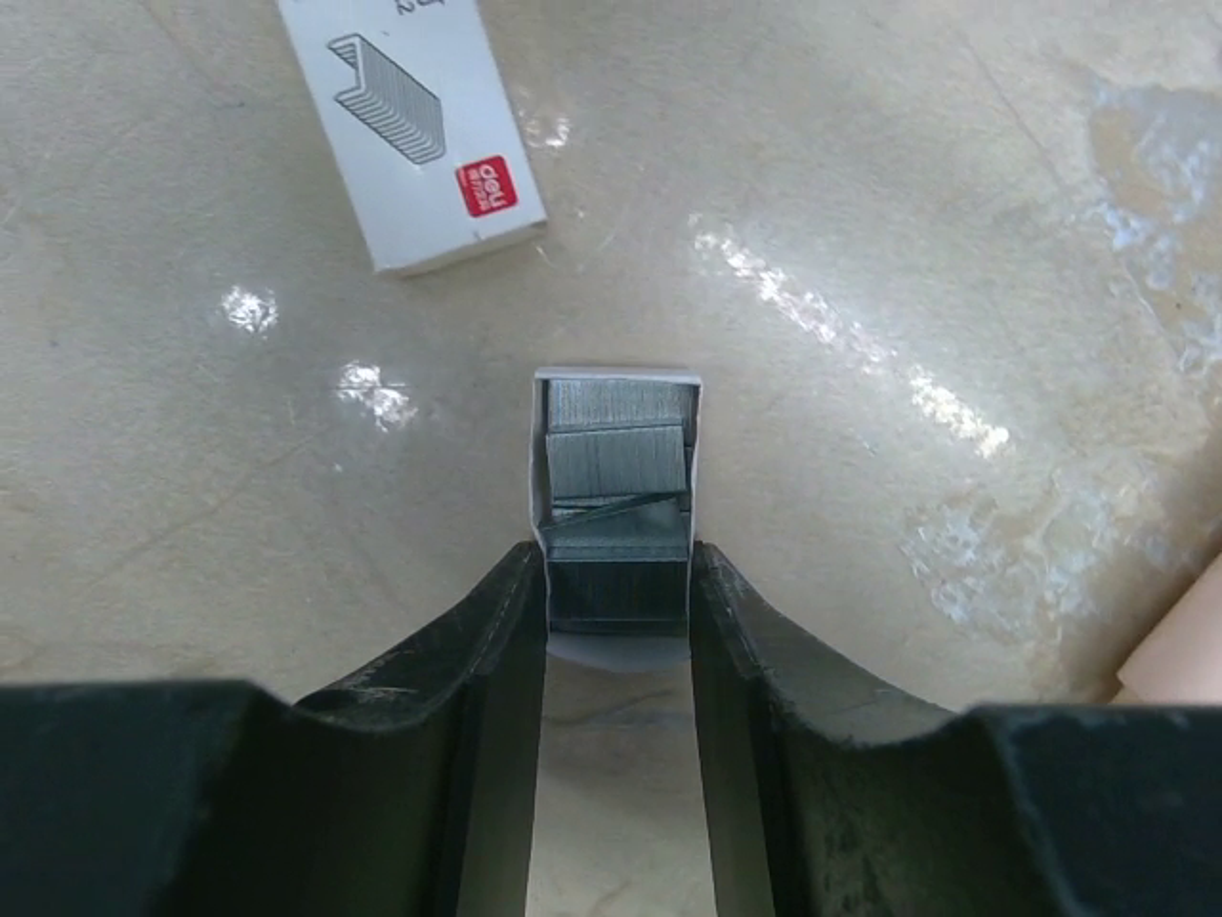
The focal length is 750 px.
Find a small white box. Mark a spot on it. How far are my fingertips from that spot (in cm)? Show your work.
Where the fingertips would meet: pixel (619, 560), depth: about 14.9 cm
Small white box: pixel (401, 71), depth: about 12.0 cm
Forward = object depth - fingertip depth = 12.0 - 14.9 = -2.9 cm
Right of the fingertips: about -3.5 cm
Down from the fingertips: about -8.2 cm
Distance = sqrt(forward^2 + right^2 + down^2) = sqrt((-2.9)^2 + (-3.5)^2 + (-8.2)^2) = 9.4 cm
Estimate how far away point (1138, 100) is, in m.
0.137
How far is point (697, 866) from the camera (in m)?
0.167
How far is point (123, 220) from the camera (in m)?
0.139
